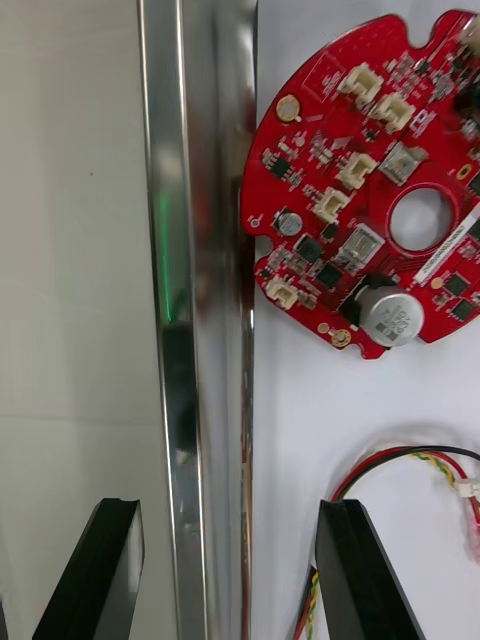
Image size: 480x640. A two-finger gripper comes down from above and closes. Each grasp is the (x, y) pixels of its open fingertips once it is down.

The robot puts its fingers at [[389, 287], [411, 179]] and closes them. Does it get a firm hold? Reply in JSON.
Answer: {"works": false, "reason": "finger_hits_object"}

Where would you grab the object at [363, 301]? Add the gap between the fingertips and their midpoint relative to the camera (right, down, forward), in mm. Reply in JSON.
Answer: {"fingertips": [[334, 352], [425, 257]], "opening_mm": 38, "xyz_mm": [44, -4, 118]}

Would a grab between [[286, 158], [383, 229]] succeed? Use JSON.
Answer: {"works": true}

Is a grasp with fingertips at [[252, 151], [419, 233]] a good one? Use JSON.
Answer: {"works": true}

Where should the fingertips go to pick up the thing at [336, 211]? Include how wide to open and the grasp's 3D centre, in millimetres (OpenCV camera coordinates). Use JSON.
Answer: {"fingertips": [[300, 156], [379, 219]], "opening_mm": 29, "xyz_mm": [30, -36, 109]}

